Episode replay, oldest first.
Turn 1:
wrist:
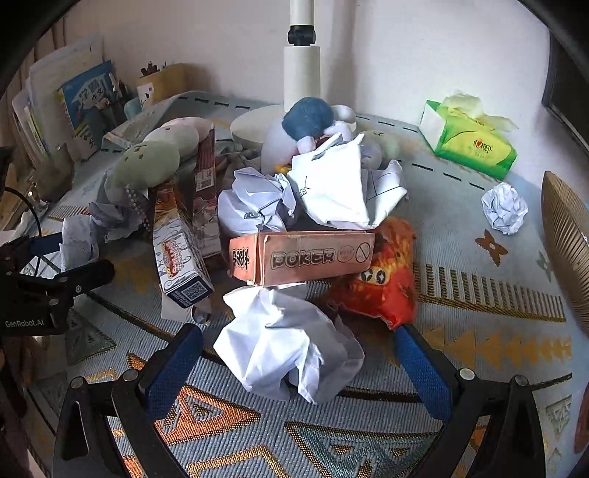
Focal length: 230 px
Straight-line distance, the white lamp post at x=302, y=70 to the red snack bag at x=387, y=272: 0.258 m.
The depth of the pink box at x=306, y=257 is 0.086 m.
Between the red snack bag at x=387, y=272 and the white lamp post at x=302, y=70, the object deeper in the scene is the white lamp post.
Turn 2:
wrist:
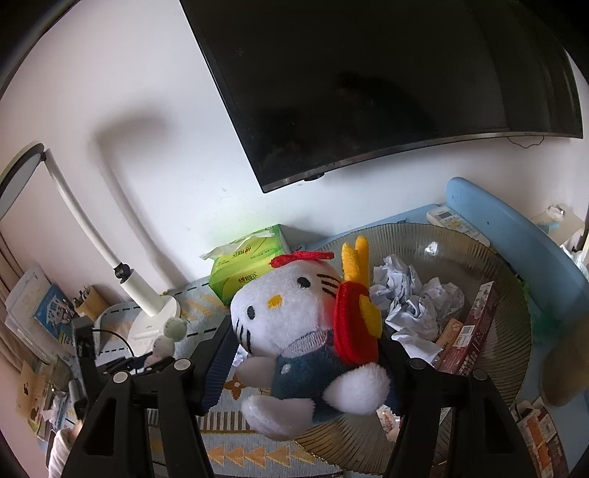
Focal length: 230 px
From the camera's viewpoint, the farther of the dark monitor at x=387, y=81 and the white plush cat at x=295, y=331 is the dark monitor.
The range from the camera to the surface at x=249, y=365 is 0.083 m.
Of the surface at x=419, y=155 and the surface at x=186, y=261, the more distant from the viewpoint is the surface at x=186, y=261.
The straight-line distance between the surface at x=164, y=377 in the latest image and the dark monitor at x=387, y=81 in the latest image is 0.309 m.
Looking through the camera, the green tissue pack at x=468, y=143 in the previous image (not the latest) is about 0.200 m away.
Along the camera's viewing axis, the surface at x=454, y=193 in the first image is 0.188 m out.
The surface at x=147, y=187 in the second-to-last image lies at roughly 0.120 m from the camera.
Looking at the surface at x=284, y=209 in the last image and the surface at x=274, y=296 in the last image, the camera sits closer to the surface at x=274, y=296 in the last image.
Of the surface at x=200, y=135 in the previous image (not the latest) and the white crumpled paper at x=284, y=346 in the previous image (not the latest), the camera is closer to the white crumpled paper at x=284, y=346 in the previous image (not the latest).
